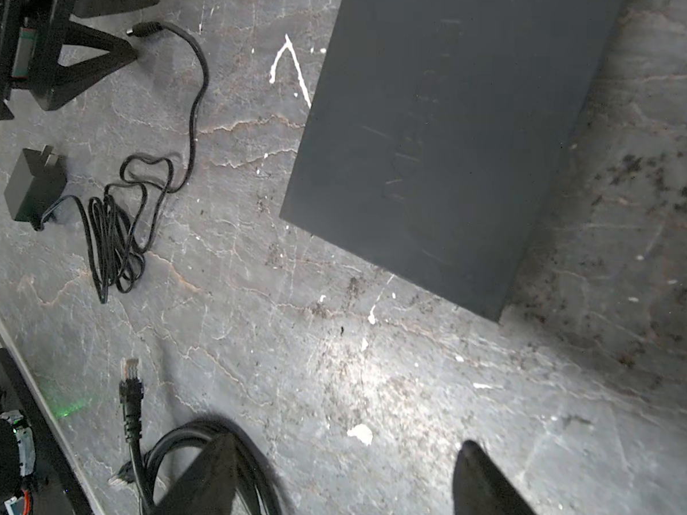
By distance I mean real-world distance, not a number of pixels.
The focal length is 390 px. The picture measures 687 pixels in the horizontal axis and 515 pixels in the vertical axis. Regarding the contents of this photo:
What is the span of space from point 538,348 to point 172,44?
279 mm

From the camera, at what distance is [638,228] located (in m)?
0.130

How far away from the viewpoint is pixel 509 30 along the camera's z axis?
0.417 feet

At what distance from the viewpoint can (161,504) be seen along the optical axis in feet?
0.247

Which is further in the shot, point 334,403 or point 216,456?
point 334,403

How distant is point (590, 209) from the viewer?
0.449ft

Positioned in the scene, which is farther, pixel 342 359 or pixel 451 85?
pixel 342 359

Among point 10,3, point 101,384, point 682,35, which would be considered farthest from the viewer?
point 101,384

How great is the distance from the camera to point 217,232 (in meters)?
0.234

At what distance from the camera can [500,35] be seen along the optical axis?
0.421 feet

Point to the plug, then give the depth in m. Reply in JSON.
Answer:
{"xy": [141, 30], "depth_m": 0.275}

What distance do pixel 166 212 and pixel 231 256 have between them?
6.9 centimetres

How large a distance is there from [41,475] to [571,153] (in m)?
0.429

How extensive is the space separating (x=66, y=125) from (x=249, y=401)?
0.287m

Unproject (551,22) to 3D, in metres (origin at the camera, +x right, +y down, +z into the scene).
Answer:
(0.067, -0.071, 0.120)

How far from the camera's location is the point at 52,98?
0.730 feet

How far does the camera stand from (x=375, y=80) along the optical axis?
153 millimetres

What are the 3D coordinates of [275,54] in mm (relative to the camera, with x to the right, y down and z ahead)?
(-38, -107, 211)
